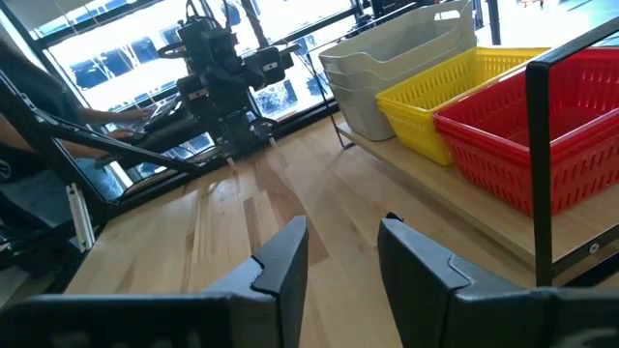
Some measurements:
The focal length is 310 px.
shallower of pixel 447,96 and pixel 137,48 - Pixel 447,96.
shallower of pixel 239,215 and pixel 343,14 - Pixel 239,215.
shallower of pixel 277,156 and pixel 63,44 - Pixel 277,156.
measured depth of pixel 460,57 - 39.5 centimeters.
